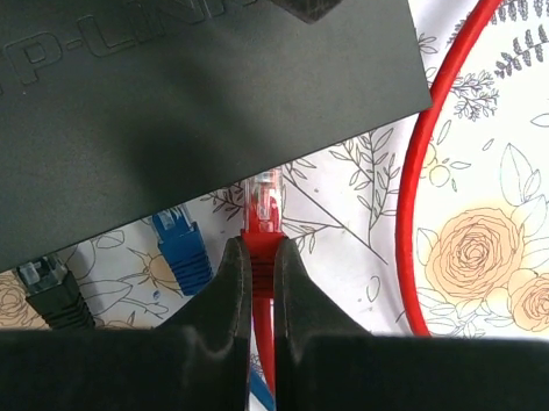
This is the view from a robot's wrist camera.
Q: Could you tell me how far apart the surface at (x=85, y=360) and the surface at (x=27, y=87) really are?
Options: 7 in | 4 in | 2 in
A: 4 in
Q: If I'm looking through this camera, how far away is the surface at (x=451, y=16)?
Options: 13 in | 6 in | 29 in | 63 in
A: 6 in
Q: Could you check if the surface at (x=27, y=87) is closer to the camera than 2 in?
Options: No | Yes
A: No
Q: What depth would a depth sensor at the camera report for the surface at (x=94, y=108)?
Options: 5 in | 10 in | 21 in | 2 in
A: 5 in
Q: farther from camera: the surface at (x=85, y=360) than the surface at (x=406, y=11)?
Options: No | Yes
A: No
